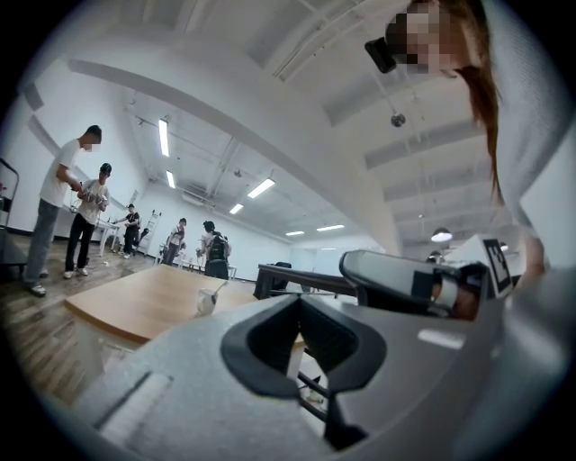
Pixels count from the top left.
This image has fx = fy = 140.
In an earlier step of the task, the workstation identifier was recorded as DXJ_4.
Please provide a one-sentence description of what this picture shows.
A wide-angle view from a gripper-mounted camera shows a bright white room with a wooden-topped table, a small white container on it, and several people standing in the background and nearby.
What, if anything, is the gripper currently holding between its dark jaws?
The gripper does not appear to be holding anything.
Calculate the distance from the point at (x=313, y=133) to the cup at pixel (x=205, y=302). I need it in m. No need to be exact.
1.9 m
Where along the depth axis is the point at (x=284, y=112), counting from the camera (m)? No need to be exact.
1.2 m
How far away from the viewer does the cup at pixel (x=205, y=302) sit (m)? No need to be exact.
0.4 m
How far is the point at (x=313, y=133) from where the picture was taken (m)? No need to be exact.
1.5 m
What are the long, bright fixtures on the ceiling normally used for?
They are normally used to illuminate the room.
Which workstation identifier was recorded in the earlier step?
DXJ_4
